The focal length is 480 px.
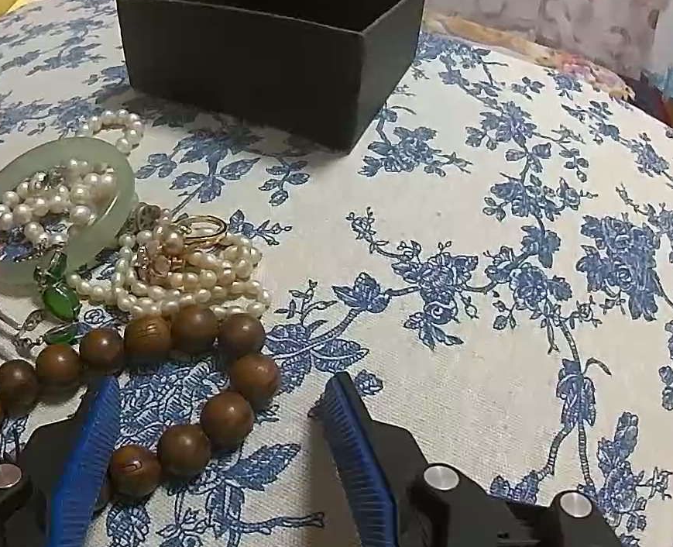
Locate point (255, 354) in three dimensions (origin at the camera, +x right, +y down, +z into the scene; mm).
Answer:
(-21, 22, 126)

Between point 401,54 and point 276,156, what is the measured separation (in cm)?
10.2

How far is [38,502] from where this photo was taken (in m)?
0.065

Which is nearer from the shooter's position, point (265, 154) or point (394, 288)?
point (394, 288)

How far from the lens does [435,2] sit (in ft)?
5.982

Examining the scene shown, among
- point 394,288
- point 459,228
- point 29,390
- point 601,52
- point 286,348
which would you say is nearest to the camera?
point 29,390

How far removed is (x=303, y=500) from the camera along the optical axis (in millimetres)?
112

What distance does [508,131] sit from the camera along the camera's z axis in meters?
0.242

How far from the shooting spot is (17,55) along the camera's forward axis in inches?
10.43

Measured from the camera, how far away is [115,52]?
267mm

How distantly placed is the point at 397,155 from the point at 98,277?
0.138m

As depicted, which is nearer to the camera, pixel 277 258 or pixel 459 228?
pixel 277 258

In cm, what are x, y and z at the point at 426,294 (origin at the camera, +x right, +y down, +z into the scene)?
(3.1, 0.7, 16.1)

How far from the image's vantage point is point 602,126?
0.891 feet

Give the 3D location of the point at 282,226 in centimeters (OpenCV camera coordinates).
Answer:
(-2.0, -1.7, 17.3)

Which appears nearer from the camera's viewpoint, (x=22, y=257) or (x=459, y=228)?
(x=22, y=257)

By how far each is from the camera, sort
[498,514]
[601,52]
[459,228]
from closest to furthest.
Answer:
[498,514], [459,228], [601,52]

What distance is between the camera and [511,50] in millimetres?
1133

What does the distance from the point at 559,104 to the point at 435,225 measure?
175mm

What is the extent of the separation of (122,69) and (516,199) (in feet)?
0.759

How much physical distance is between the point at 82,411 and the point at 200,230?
0.084 metres

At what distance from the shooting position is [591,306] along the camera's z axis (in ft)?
0.551

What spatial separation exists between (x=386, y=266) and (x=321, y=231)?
1.07 inches
